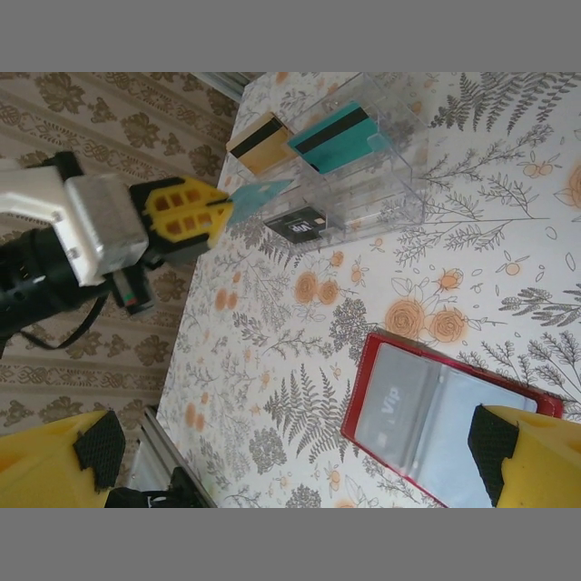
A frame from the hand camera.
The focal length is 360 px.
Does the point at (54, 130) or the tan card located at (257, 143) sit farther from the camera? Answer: point at (54, 130)
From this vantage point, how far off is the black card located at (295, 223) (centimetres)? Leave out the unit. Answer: 41.8
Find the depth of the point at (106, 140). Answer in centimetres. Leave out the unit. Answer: 65.2
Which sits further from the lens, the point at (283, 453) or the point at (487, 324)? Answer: point at (283, 453)
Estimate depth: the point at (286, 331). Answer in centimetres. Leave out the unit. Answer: 45.0
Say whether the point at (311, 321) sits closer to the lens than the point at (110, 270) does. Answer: No
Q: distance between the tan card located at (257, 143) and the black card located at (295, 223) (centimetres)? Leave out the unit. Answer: 9.8
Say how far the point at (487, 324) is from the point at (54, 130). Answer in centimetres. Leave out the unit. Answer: 71.9
